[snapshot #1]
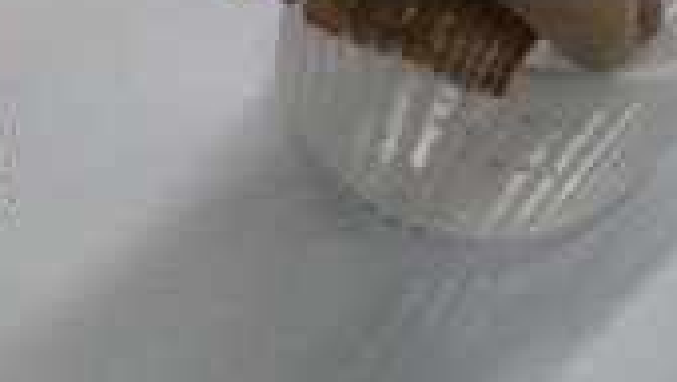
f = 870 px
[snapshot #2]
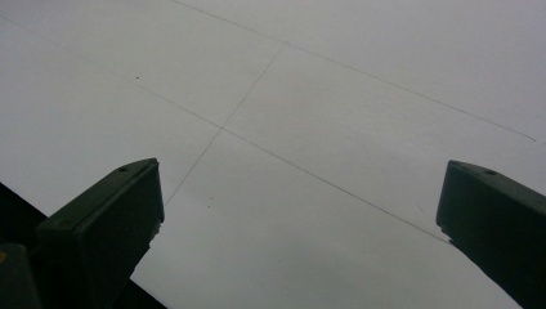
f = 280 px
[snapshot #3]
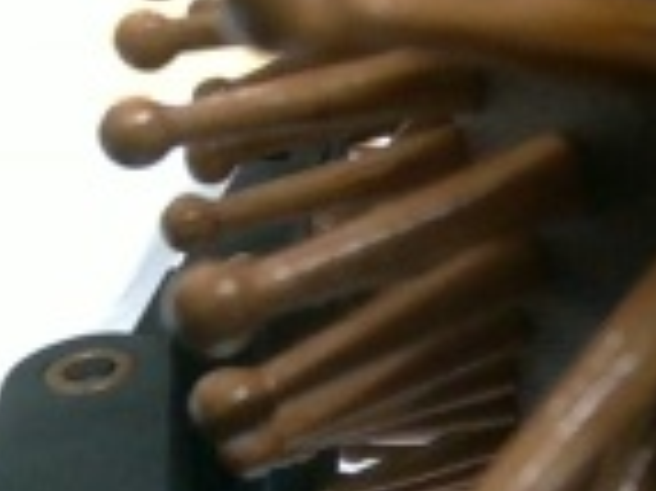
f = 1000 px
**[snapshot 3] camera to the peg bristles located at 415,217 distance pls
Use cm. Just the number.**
7.5

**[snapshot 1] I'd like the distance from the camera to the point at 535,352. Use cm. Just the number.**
22.4

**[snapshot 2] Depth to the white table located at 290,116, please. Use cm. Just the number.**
20.3

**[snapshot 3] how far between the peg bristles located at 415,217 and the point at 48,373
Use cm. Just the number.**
3.4

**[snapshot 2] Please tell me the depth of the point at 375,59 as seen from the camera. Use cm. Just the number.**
22.0

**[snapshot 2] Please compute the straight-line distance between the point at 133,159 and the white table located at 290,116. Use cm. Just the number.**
11.5

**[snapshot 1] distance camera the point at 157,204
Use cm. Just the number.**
22.7

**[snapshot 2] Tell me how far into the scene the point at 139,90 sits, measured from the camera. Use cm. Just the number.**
22.0

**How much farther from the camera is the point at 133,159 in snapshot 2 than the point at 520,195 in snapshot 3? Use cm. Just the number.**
12.2

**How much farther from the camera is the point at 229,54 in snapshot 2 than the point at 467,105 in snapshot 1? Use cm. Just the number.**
6.9

